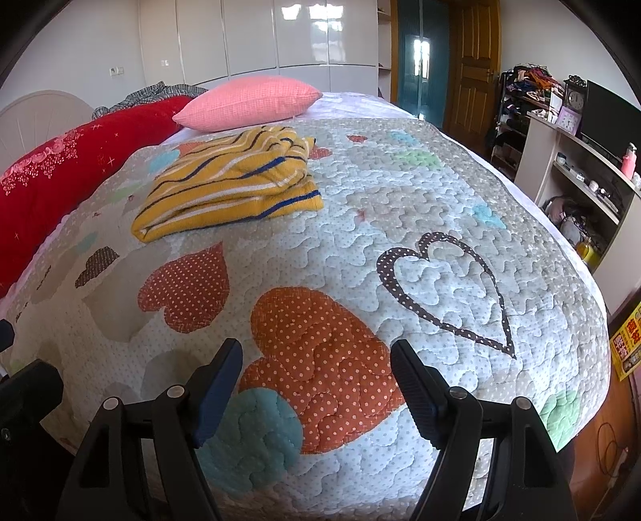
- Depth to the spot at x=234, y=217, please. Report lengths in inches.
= 9.2
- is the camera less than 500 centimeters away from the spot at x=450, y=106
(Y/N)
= Y.
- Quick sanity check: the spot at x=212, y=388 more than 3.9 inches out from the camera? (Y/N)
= N.
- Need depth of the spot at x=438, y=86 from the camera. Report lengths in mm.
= 2239
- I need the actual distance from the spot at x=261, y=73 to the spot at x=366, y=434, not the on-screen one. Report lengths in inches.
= 93.6
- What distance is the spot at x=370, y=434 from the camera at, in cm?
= 11.2
